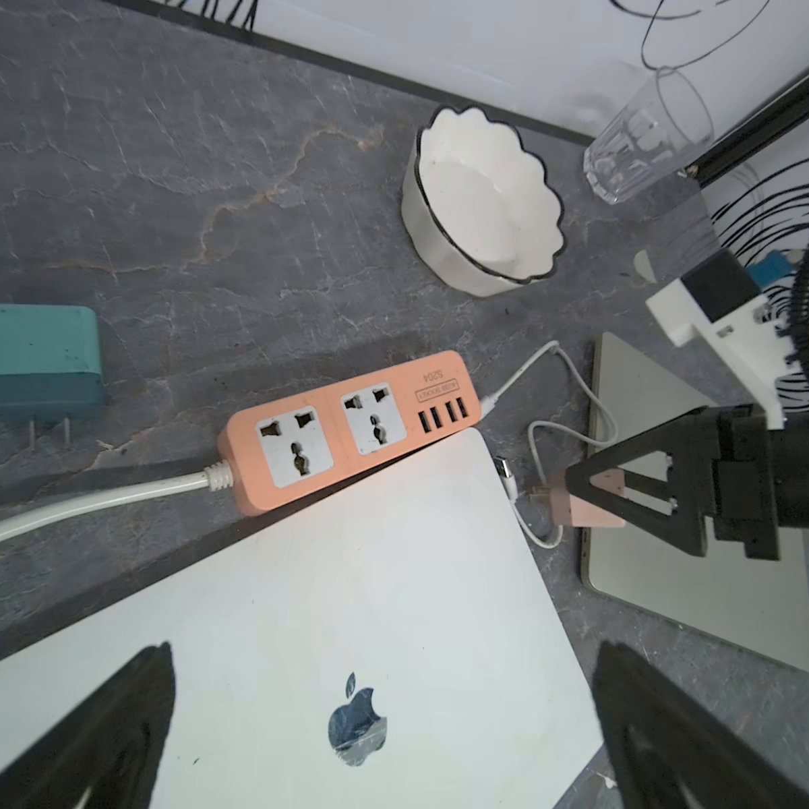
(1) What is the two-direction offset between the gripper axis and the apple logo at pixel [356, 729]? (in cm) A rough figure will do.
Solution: left 1 centimetre, down 15 centimetres
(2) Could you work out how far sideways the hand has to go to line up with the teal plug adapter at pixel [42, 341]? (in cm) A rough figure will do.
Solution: left 15 centimetres
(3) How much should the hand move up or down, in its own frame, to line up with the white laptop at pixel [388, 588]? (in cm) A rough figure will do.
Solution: down 11 centimetres
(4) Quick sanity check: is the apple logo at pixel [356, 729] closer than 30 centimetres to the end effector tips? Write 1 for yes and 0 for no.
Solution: 1
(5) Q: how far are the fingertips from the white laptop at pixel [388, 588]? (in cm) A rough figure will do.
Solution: 17 centimetres
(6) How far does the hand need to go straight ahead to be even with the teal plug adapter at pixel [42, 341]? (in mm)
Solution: 129 millimetres
